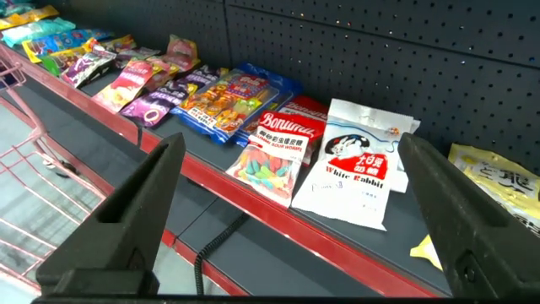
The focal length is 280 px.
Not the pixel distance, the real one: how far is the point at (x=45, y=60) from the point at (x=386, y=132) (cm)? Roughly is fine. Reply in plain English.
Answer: They're about 91 centimetres apart.
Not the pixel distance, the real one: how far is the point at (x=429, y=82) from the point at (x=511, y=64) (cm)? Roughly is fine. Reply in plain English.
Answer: They're about 11 centimetres apart.
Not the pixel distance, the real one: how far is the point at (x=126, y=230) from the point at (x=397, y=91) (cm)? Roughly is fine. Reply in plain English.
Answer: They're about 55 centimetres apart.
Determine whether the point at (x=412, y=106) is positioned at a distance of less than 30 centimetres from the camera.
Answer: no
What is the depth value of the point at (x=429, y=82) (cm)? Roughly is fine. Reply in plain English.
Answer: About 48 centimetres from the camera.
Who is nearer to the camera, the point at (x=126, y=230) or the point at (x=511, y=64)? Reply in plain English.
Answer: The point at (x=126, y=230), by the look of it.
